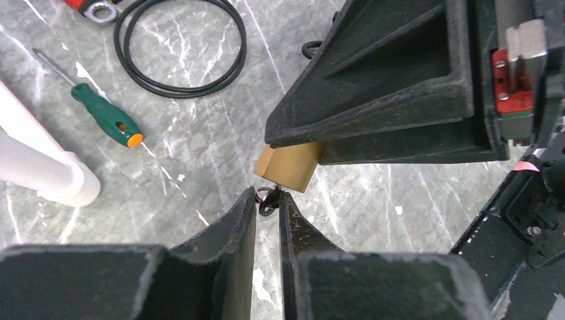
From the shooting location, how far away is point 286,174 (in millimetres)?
137

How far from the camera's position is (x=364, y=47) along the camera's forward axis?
10.2 cm

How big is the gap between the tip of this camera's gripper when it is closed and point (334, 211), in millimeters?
181

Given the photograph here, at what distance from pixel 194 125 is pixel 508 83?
0.939 feet

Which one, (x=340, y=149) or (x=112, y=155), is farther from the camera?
(x=112, y=155)

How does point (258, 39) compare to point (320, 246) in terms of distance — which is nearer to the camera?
point (320, 246)

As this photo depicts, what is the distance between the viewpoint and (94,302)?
0.030 meters

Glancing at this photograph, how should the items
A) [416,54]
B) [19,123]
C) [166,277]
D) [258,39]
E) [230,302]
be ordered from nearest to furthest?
[166,277] → [230,302] → [416,54] → [19,123] → [258,39]

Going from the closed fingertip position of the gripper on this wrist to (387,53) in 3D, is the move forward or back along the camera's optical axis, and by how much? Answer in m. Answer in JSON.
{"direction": "back", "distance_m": 0.057}

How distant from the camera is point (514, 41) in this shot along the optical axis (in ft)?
0.215

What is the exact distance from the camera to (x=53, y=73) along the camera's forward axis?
30.5cm

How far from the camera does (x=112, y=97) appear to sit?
308 millimetres

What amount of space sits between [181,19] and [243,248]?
35.6 centimetres

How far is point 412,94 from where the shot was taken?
7.3cm

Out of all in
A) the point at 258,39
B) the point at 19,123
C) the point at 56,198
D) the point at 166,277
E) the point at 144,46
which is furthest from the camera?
the point at 258,39

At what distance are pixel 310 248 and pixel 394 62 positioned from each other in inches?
2.56

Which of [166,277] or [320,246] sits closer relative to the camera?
[166,277]

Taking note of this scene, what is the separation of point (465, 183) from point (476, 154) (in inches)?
11.29

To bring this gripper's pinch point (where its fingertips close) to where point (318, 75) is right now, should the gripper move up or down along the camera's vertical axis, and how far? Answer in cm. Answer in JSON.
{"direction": "up", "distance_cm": 5.1}

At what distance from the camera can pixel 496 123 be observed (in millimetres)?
87

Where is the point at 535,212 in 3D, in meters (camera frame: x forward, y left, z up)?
(0.348, -0.311, -0.062)

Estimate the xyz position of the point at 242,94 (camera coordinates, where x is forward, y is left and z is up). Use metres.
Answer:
(0.339, 0.046, 0.079)

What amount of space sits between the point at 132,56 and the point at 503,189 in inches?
18.96

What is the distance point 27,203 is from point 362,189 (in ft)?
1.093

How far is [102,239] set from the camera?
0.867 feet

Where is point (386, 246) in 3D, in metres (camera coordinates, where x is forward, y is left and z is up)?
(0.314, -0.115, -0.092)

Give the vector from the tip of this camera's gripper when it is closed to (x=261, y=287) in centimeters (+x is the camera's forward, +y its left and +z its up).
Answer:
(12.8, 1.3, -10.4)
